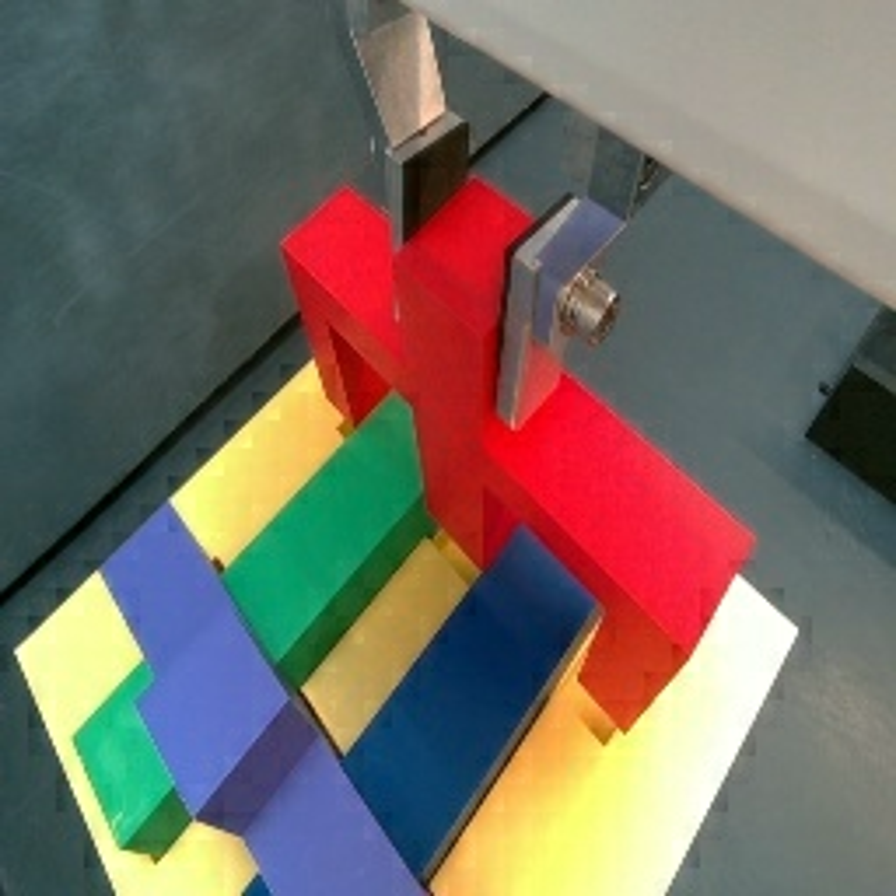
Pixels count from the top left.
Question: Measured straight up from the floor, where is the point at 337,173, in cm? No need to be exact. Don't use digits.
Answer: Four centimetres

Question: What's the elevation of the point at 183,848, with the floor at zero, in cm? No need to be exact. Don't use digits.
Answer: Five centimetres

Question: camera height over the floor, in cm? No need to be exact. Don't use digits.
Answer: Twenty-seven centimetres

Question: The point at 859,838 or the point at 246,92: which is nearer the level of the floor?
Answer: The point at 859,838

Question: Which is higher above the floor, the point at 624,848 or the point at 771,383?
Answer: The point at 624,848

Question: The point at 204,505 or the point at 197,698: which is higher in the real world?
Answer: The point at 197,698

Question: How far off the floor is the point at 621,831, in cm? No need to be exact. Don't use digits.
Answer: Five centimetres

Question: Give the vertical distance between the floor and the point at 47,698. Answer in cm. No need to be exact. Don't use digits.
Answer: Five centimetres

